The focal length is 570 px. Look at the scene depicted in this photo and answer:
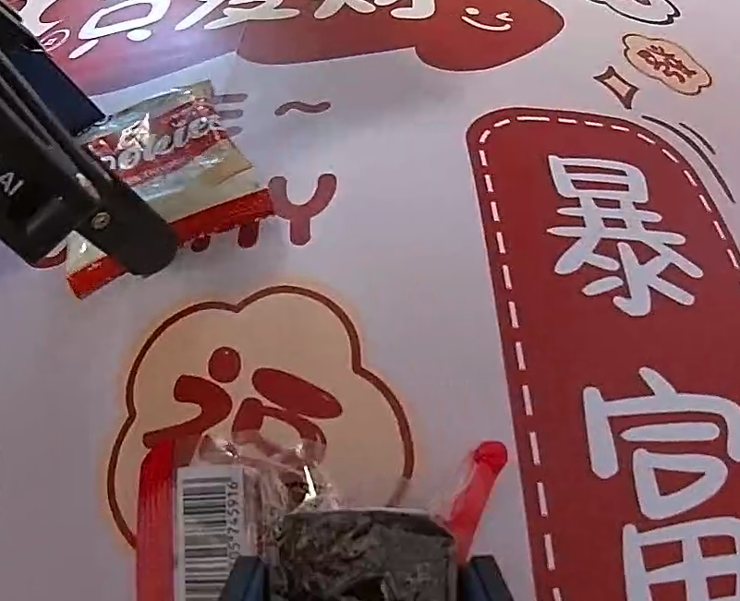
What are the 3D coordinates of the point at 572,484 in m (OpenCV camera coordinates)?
(0.050, 0.044, 0.128)

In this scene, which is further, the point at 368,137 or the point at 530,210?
the point at 368,137

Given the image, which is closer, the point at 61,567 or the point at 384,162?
the point at 61,567

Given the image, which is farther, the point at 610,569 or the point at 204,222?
the point at 204,222

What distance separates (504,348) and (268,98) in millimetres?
142

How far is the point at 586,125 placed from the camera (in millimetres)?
207

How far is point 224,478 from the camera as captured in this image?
0.13m

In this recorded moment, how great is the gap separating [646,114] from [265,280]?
174 millimetres

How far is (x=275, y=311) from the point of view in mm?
159

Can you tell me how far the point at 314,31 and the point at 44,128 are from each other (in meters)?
0.18

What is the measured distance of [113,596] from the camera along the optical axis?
114 mm

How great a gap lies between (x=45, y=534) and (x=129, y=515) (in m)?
0.03

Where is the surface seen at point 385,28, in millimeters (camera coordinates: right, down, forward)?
(8, -133, 251)

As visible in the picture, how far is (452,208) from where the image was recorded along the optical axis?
18.0cm

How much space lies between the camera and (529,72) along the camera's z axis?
228 millimetres

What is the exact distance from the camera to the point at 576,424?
13.7 centimetres

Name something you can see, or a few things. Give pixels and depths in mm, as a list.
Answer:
- barcode label (209, 540): 122 mm

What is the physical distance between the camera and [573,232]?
17.4cm
